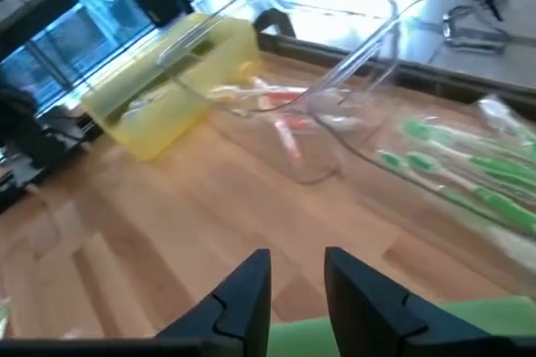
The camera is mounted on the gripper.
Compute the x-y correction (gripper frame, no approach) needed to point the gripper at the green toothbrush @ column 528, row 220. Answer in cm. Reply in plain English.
The in-plane displacement from the gripper axis to the green toothbrush @ column 528, row 220 amounts to 17.0 centimetres to the right and 4.6 centimetres down.
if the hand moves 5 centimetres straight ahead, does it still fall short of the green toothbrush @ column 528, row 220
yes
